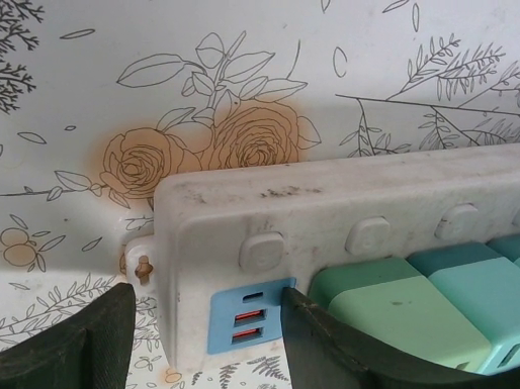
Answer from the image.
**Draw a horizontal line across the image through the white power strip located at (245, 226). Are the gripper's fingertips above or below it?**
Below.

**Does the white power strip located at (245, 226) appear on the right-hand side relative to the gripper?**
Yep.

